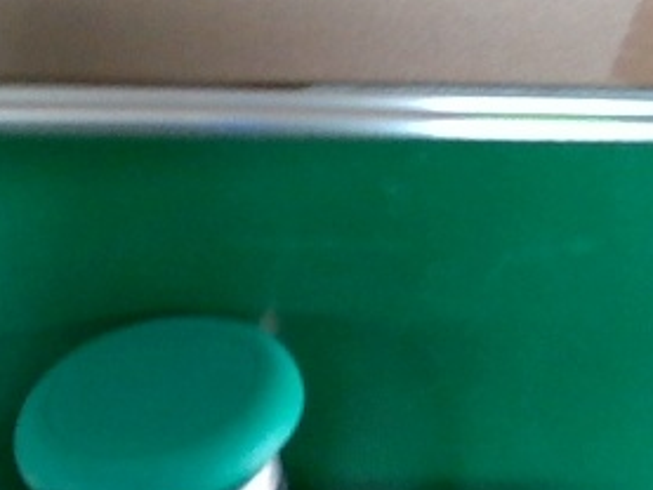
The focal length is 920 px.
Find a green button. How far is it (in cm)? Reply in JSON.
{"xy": [152, 420], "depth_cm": 13.0}
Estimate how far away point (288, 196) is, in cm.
13.5
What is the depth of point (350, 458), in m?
0.151
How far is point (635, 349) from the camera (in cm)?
14.3
